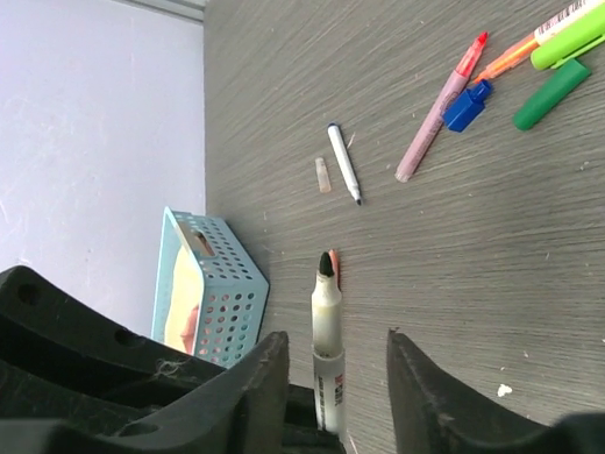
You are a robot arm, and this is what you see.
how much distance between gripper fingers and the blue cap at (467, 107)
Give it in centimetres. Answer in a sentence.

Distance is 18.9 cm.

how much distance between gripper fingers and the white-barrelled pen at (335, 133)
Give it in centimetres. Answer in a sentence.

Distance is 29.3 cm.

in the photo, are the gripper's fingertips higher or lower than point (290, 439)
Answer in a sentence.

The gripper's fingertips are higher in the photo.

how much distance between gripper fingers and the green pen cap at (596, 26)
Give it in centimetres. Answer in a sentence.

Distance is 19.1 cm.

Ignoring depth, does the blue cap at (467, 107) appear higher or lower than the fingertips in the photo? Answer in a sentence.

In the photo, the blue cap at (467, 107) appears higher than the fingertips.

